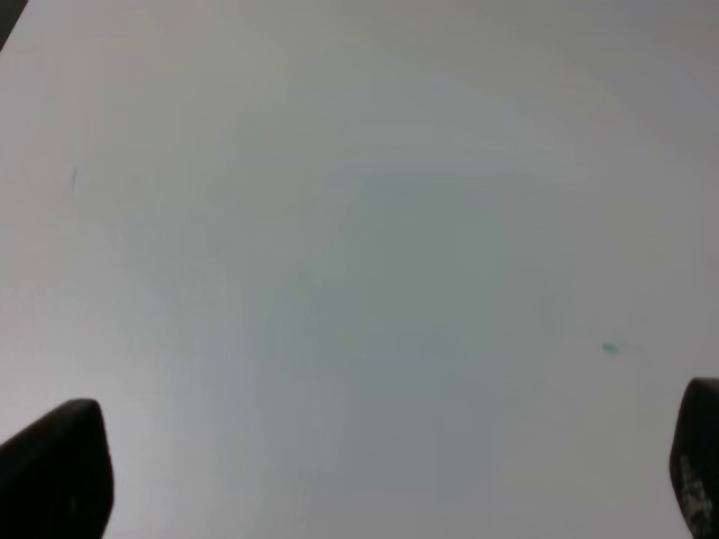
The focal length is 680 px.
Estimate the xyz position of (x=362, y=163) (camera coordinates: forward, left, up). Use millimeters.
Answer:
(455, -3, 68)

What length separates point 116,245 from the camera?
0.400m

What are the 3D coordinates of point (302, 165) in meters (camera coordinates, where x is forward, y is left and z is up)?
(0.448, 0.036, 0.066)

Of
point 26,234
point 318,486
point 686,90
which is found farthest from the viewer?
point 686,90

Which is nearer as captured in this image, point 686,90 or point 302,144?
point 302,144

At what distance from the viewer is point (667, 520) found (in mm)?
355

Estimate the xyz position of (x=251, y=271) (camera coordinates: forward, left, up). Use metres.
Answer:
(0.402, 0.063, -0.003)

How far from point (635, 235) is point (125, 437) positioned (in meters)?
0.332

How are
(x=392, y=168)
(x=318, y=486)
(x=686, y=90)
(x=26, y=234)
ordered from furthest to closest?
(x=686, y=90) → (x=392, y=168) → (x=26, y=234) → (x=318, y=486)

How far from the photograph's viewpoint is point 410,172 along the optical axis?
1.494 ft

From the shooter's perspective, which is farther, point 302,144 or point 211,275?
point 302,144

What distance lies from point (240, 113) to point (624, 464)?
1.046 ft

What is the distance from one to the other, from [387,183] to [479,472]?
0.190 meters

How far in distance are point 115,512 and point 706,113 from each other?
479 mm

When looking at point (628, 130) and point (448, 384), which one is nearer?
point (448, 384)

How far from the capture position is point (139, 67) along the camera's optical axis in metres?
0.475

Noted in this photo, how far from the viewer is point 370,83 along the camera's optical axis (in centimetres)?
49.3

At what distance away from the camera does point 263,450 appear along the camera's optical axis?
34.9 cm

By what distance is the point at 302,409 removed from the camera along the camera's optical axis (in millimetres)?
362

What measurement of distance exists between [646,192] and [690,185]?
0.112 feet

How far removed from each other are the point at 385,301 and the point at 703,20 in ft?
1.287

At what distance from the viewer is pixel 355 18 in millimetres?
527

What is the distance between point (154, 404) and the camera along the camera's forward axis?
0.354 m
